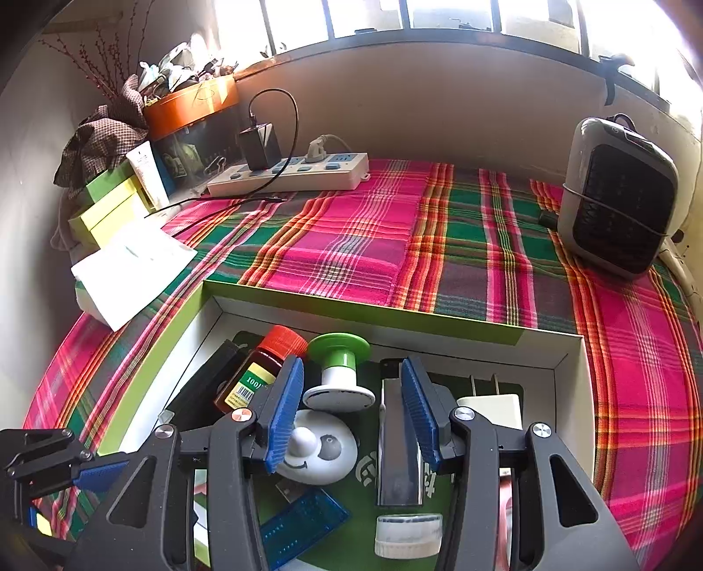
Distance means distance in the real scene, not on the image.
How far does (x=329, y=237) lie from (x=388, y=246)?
56 mm

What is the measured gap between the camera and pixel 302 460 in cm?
9.9

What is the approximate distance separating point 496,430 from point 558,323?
0.127 metres

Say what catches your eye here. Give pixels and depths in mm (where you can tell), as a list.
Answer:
- grey heater [620,206]
- white plug [492,408]: 102 mm
- white panda disc [321,453]: 102 mm
- blue USB stick [303,523]: 83 mm
- shallow green-rimmed box [352,309]: 142 mm
- red-capped brown bottle [259,377]: 119 mm

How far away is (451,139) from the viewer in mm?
349

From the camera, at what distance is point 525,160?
307 millimetres

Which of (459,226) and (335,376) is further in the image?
(459,226)

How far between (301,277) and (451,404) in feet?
0.515

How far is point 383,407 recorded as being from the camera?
0.123 m

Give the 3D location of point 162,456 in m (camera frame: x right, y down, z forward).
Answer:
(-0.053, 0.046, 0.052)

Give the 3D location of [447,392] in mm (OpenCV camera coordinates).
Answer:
(36, 36, 90)

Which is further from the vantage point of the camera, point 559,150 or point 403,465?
point 559,150

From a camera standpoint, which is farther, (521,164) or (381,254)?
(521,164)

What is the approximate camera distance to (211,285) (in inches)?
6.83

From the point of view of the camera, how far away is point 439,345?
0.445ft

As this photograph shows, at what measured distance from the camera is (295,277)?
0.212 m

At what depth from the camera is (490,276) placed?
0.611 feet

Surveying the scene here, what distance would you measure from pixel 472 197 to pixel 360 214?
0.430ft
